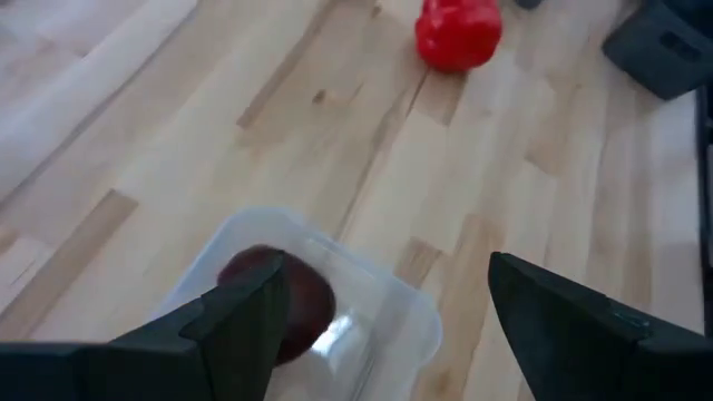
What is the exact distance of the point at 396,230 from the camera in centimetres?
31.5

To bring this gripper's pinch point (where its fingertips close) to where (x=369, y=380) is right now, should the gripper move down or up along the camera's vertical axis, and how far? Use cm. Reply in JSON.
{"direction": "down", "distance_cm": 11.1}

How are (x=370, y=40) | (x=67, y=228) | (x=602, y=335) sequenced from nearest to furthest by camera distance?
1. (x=602, y=335)
2. (x=67, y=228)
3. (x=370, y=40)

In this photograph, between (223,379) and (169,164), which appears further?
(169,164)

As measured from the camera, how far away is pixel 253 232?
282mm

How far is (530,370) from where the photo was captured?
3.33 inches

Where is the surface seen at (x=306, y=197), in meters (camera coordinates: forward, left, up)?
(0.304, 0.044, 0.006)

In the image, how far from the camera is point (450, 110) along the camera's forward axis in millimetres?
381

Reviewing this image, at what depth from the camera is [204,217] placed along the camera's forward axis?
27.6 cm

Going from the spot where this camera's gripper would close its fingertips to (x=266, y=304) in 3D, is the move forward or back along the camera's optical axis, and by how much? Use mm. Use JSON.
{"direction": "back", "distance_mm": 26}

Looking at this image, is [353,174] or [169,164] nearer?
[169,164]

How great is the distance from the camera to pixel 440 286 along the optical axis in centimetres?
30.6

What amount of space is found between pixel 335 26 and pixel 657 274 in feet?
1.402

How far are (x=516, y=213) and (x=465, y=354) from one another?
0.482 feet

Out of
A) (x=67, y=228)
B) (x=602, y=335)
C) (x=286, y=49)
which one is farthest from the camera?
(x=286, y=49)

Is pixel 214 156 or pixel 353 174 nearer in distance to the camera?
pixel 214 156

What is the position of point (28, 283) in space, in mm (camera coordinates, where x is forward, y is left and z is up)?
(233, 216, -51)

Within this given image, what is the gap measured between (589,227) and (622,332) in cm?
36.7

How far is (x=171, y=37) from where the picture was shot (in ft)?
1.066

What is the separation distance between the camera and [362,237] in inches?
11.97

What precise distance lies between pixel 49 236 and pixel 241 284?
0.811 ft

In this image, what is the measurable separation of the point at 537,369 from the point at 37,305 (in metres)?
0.291

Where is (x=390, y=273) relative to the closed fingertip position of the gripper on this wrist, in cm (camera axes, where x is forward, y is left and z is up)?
(18.9, -1.5, -3.8)

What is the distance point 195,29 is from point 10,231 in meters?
0.221

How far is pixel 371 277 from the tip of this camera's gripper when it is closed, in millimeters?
188

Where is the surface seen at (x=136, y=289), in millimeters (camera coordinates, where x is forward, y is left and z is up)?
(248, 155, -59)

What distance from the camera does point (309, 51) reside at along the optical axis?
0.360 m
